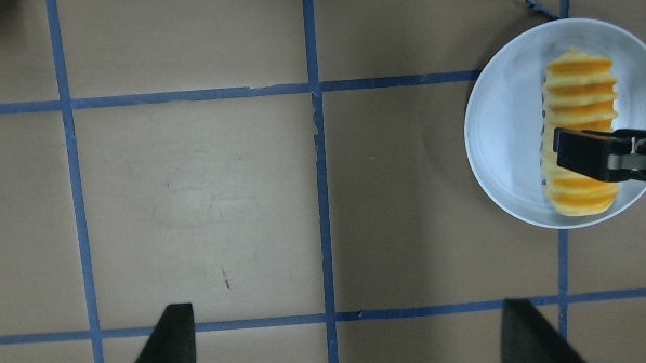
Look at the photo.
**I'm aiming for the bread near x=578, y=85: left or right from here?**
right

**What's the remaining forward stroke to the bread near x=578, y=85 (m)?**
around 0.296 metres

